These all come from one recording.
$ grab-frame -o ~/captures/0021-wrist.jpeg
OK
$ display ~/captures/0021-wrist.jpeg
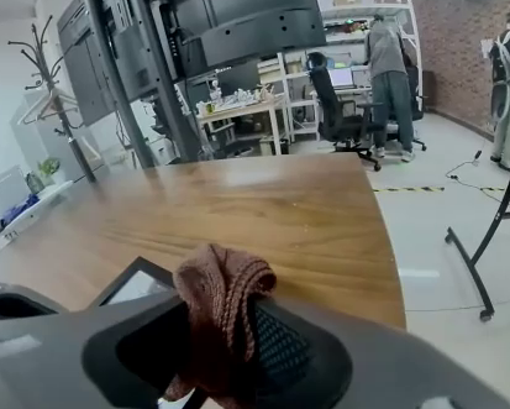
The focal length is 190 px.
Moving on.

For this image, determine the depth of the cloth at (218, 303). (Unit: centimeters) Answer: 8.6
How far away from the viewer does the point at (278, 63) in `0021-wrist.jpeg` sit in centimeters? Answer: 246.3
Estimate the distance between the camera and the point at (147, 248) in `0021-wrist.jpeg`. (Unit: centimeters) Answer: 22.7
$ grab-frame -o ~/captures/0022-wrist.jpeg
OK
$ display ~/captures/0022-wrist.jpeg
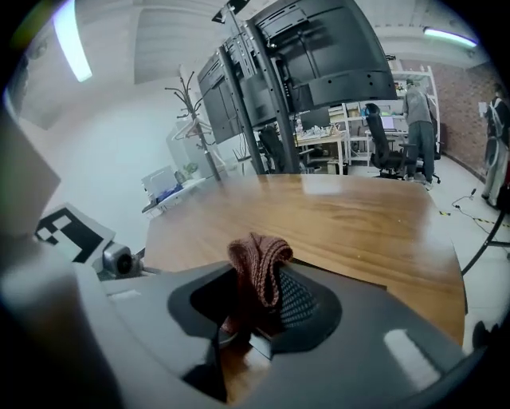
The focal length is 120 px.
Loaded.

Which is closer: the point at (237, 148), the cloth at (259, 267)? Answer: cloth at (259, 267)
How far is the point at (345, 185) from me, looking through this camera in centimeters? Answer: 29.7
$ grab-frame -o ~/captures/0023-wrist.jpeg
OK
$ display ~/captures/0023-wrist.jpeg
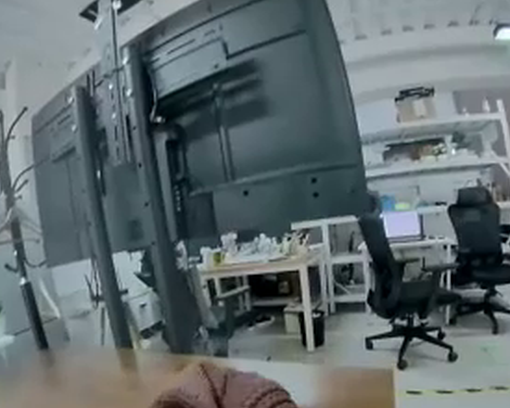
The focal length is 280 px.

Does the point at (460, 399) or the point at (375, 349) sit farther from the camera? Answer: point at (375, 349)
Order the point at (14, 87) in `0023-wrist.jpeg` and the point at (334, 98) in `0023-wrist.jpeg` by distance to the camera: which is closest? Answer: point at (334, 98) in `0023-wrist.jpeg`
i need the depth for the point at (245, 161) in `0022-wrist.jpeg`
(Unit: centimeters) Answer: 202.0
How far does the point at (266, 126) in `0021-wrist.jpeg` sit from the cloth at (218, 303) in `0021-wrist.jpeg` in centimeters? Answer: 353.4
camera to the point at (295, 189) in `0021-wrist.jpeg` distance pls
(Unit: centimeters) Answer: 30.2
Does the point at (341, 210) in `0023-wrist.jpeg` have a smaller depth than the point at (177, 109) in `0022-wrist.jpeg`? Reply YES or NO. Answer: YES
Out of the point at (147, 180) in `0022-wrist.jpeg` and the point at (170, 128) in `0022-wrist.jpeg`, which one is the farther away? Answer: point at (170, 128) in `0022-wrist.jpeg`
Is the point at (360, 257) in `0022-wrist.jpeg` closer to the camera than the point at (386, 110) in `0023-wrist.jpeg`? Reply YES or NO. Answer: YES
